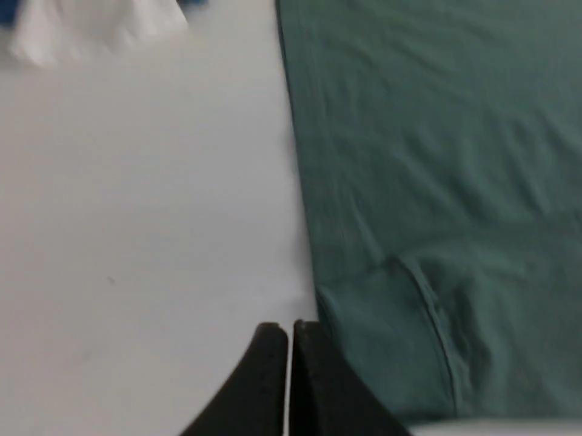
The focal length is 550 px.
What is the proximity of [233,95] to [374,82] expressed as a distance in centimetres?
10.9

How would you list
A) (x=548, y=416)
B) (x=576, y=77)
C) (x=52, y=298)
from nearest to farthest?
(x=548, y=416) → (x=52, y=298) → (x=576, y=77)

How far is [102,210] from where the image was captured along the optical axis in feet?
1.203

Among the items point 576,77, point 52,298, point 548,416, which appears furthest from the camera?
point 576,77

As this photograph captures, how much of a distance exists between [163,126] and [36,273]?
137 millimetres

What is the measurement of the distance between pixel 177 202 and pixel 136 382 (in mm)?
121

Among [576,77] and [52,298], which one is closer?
[52,298]

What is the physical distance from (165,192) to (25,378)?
0.143 meters

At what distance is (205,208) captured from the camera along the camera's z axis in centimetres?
36.6

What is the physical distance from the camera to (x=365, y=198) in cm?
36.5

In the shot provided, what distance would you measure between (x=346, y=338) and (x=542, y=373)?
10.6 centimetres

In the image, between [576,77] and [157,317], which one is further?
[576,77]

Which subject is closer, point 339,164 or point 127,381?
point 127,381

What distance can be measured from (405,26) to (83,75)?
26.4 centimetres

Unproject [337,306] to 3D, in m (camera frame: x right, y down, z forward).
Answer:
(0.027, 0.051, 0.313)

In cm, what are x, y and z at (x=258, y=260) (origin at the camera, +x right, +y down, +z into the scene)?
(-2.0, 2.7, 34.4)

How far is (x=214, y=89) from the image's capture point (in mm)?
425

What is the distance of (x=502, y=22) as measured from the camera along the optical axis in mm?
456

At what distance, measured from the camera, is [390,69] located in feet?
1.414

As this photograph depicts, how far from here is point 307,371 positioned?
0.302 feet

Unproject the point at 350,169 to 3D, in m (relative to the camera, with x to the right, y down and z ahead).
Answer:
(0.041, -0.034, 0.379)

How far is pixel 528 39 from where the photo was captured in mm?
434

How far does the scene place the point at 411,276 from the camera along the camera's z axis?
323 mm
